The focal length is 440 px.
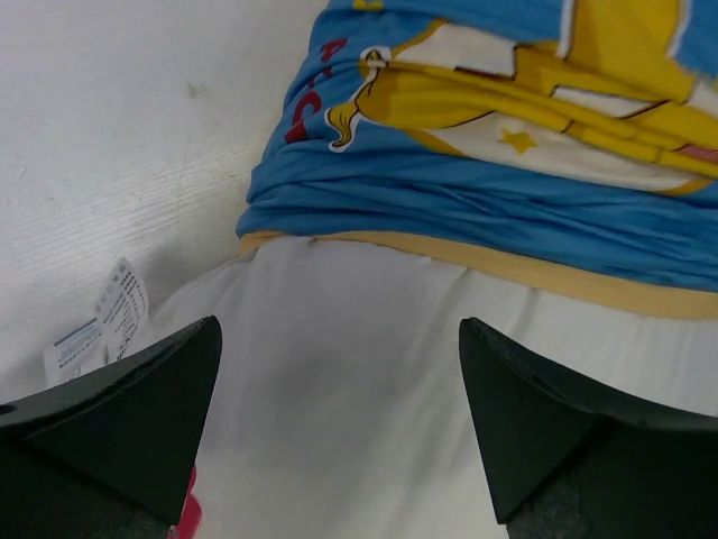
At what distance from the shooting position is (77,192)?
0.308 m

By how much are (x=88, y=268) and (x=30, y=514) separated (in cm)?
29.6

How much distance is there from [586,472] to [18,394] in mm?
382

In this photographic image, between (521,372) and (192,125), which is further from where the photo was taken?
(192,125)

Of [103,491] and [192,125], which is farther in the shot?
[192,125]

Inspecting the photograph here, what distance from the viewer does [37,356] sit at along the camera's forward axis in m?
0.318

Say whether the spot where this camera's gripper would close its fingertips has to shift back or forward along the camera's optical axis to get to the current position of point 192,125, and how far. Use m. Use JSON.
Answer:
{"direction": "forward", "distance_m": 0.171}

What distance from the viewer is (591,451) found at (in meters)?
0.067

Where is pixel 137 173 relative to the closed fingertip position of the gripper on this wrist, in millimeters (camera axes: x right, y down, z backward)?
(-154, -90, -167)

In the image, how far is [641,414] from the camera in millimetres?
68

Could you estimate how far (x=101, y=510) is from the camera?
8.0 centimetres

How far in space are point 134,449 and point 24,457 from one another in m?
0.031

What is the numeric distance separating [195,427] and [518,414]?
8.7 cm

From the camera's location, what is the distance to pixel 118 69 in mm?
301

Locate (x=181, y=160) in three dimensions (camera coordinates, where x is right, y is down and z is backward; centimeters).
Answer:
(-12.9, -8.4, -32.3)

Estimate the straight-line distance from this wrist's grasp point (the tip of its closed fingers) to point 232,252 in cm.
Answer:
22.3

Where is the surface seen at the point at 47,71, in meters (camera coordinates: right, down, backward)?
(-0.206, -0.135, -0.290)

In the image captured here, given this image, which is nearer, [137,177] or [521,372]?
[521,372]

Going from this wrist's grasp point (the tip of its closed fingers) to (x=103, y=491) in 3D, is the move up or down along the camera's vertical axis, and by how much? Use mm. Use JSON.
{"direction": "down", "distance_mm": 23}

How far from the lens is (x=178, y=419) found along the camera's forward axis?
0.113 meters

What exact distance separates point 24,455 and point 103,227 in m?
0.295

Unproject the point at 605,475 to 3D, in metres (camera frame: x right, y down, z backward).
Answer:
(0.036, 0.029, -0.063)

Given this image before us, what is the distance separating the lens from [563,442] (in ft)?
0.248

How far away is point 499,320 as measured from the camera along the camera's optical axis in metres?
0.231

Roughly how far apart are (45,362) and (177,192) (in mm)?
158
